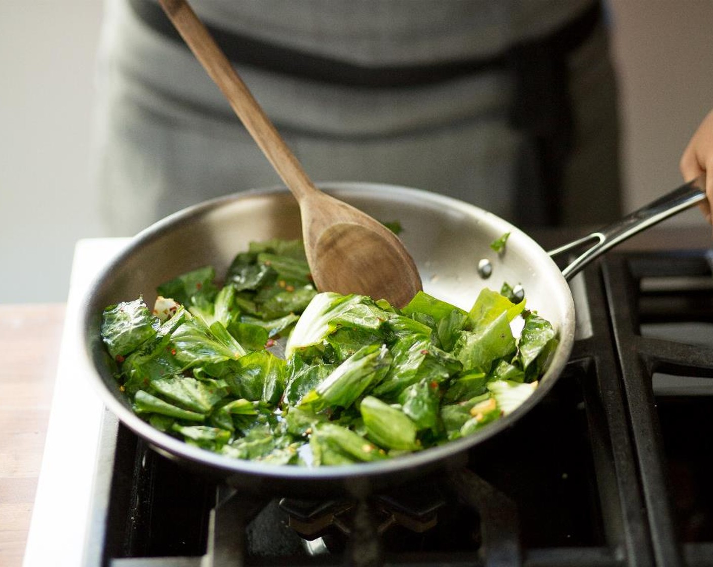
distance from the pan rim located at 324,470 to the black pan handle located at 632,225 is roughly 264 mm
In this image, the depth of the stainless steel frying pan is roughly 848 mm.
Measured in 3D, the distance from the stainless steel frying pan located at 440,270 to the stove burner located at 381,509 is 208 mm.
The black pan handle located at 632,225 lies at roughly 766 mm from the camera.
The length of the pan rim is about 250 mm.
